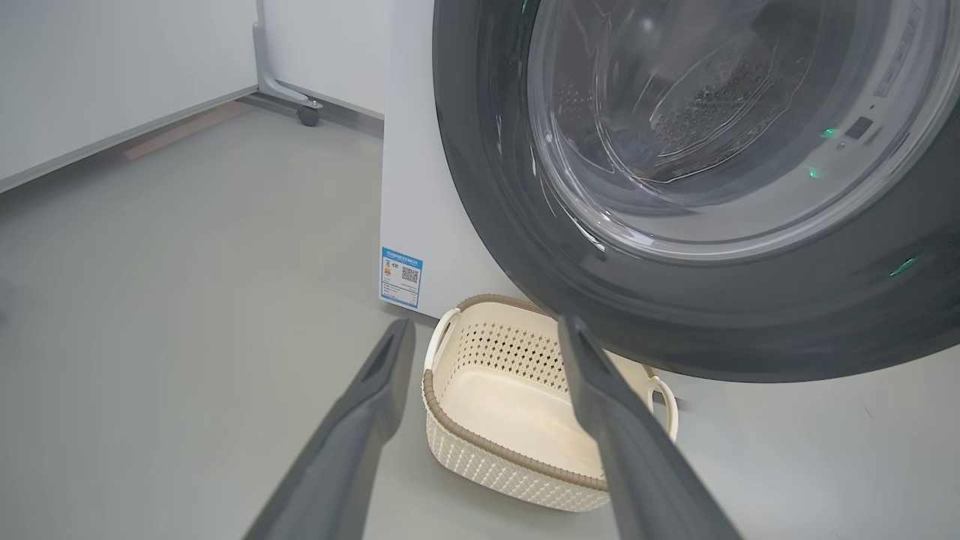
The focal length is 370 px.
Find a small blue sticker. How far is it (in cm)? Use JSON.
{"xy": [400, 278], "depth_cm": 53.2}
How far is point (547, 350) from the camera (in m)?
0.509
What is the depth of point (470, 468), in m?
0.390
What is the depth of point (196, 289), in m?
0.530
